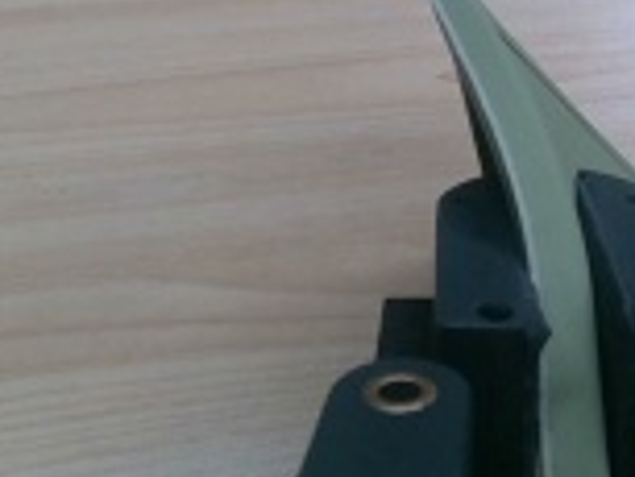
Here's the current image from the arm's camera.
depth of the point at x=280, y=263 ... 22 cm
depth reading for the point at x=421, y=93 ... 25 cm
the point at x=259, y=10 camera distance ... 28 cm
